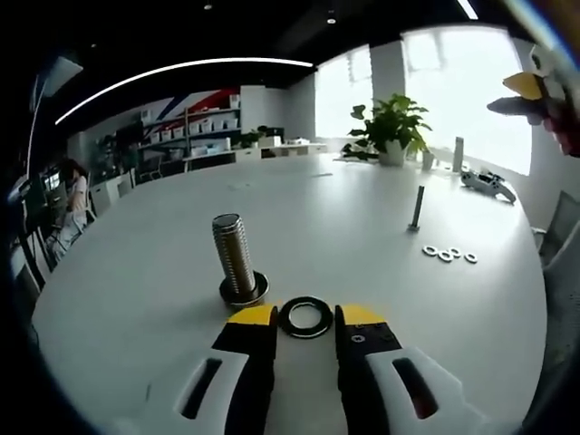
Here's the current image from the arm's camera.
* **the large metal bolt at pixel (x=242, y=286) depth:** 11.3 cm.
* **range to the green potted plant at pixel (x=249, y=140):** 299.1 cm.
